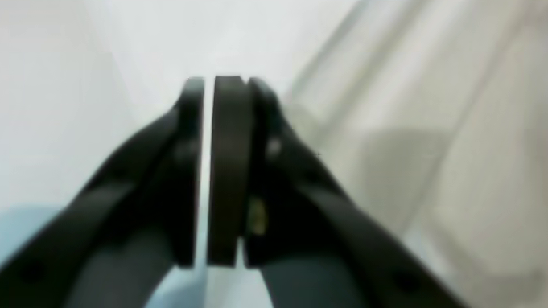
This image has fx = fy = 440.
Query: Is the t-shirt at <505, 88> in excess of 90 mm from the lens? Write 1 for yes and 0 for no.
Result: 1
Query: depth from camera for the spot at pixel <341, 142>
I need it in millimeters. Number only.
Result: 185
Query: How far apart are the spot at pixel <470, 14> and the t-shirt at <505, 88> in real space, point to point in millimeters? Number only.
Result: 37
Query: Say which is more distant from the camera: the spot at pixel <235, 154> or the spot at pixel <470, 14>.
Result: spot at pixel <470, 14>
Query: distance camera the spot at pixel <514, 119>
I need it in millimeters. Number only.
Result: 205
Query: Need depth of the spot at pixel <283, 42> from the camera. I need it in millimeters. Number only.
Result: 179
